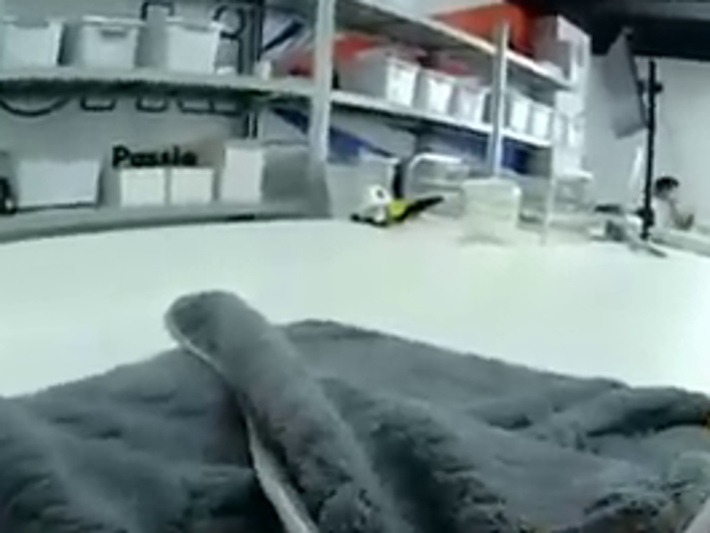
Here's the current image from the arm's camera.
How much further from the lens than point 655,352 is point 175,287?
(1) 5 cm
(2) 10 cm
2

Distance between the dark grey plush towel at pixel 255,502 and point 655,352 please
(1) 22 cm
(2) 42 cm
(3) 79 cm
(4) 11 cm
2

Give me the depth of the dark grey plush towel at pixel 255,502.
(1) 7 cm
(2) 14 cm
2

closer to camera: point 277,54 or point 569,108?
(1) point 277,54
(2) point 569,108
1

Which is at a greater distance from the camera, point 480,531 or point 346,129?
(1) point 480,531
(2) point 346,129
2

